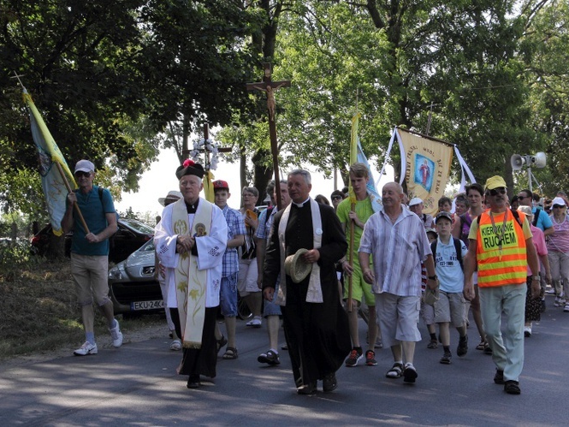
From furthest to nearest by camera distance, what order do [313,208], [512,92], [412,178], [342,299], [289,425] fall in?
1. [512,92]
2. [412,178]
3. [342,299]
4. [313,208]
5. [289,425]

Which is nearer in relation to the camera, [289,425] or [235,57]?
[289,425]

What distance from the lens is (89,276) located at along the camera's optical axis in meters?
9.88

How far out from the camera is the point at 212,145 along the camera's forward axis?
13.5 m

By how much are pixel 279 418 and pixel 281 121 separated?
2494 centimetres

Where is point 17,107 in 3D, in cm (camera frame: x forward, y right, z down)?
(1263, -388, -154)

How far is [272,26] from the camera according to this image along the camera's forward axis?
93.5ft

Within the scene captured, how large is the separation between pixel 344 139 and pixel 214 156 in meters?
16.8

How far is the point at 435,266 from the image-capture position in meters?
10.0

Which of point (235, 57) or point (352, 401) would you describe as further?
point (235, 57)

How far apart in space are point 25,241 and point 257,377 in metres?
12.9

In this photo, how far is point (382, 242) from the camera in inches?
319

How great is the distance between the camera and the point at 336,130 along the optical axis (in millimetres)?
29789

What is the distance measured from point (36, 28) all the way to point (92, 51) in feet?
3.80

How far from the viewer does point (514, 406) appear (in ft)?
22.8

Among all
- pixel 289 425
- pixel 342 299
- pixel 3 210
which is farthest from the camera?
pixel 3 210

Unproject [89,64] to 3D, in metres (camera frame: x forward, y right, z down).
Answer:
(15.84, -3.56, -2.72)

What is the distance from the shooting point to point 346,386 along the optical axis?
777 centimetres

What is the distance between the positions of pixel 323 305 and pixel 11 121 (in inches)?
238

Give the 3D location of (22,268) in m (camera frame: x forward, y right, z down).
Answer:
(16.35, -4.93, 1.03)

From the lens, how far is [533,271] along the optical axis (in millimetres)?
7853

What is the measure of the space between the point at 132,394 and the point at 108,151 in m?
13.8

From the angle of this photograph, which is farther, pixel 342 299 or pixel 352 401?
pixel 342 299
